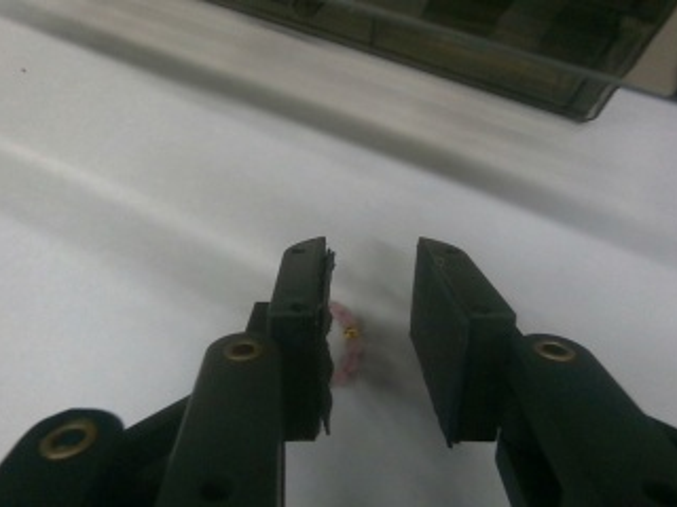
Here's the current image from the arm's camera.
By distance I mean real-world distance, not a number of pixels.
Query: Give me the direct distance from point 642,182 to point 597,250. Answer in a sentence.
Result: It comes to 3.2 cm.
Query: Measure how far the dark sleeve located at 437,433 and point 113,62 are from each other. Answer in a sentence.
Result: I don't see any dark sleeve in this image.
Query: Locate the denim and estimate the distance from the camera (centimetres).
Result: I'd need a view that shows the denim, and this one doesn't.
